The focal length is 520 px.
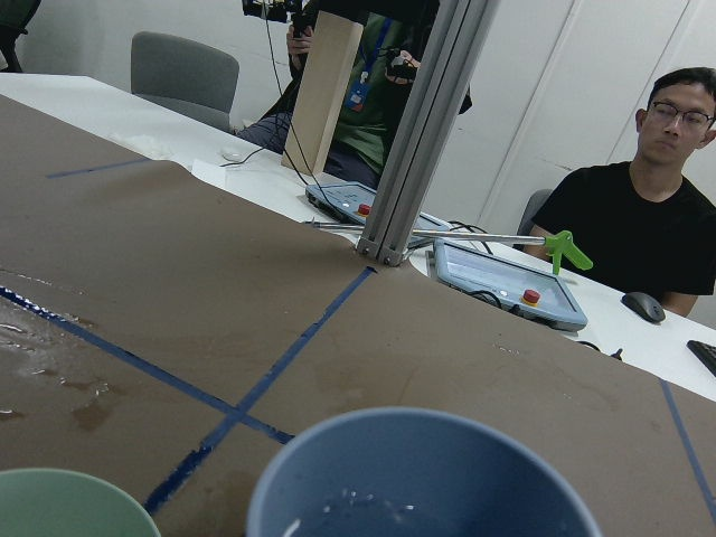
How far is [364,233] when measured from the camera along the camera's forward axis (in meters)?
0.706

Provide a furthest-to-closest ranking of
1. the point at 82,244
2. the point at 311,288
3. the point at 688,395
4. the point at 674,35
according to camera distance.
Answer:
the point at 674,35 > the point at 688,395 > the point at 311,288 > the point at 82,244

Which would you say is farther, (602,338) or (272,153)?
(272,153)

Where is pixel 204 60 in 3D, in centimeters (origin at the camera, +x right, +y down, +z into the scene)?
(-64.2, -85.1, 213.8)

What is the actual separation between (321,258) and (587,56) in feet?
6.901

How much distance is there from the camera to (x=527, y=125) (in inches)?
93.97

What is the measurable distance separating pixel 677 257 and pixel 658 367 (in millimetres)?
591

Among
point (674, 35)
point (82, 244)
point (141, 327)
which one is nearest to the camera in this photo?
point (141, 327)

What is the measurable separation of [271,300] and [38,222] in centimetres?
25.0

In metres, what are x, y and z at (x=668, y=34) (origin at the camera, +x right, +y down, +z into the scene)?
(1.291, -0.973, 2.152)

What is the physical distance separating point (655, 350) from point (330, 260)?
2.412 feet

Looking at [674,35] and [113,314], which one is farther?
[674,35]

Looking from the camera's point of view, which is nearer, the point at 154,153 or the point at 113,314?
the point at 113,314

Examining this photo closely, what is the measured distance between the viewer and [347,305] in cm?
57.8

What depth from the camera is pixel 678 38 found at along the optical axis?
214.1 cm

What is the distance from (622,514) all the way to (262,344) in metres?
0.329

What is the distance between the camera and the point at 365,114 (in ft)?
5.246

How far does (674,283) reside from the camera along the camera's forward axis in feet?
4.637

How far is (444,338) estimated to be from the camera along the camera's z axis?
58.4 cm

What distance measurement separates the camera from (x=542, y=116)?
7.773 ft

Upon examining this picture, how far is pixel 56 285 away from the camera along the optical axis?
44.5cm

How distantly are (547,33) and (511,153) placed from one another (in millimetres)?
533

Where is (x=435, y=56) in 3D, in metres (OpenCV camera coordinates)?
(0.089, -0.245, 0.603)
